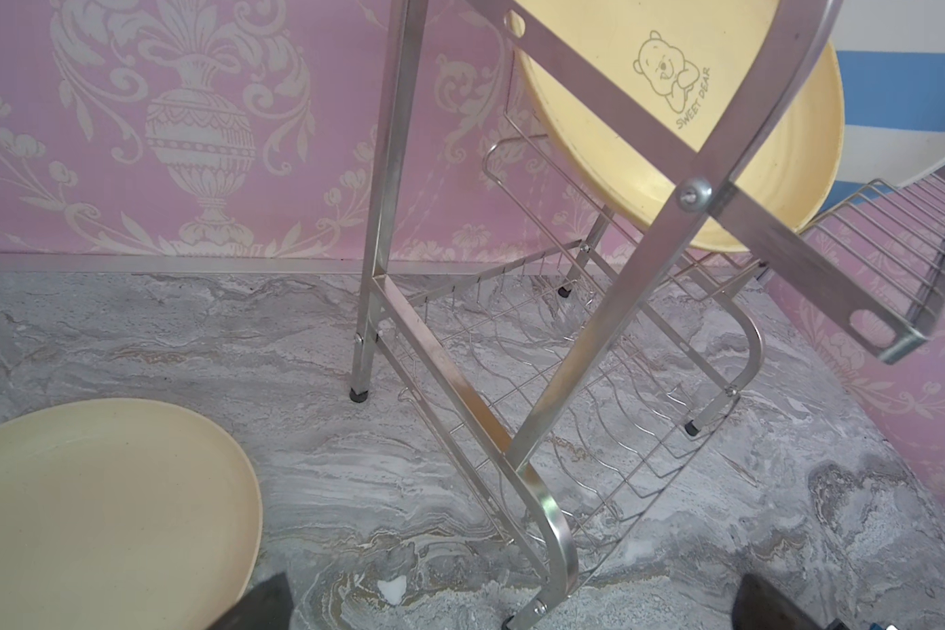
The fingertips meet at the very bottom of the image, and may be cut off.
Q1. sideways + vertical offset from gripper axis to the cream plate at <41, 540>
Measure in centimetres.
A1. You'd move 29.7 centimetres to the left and 14.9 centimetres down.

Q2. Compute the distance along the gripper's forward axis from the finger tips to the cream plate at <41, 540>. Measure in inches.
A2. 5.8 inches forward.

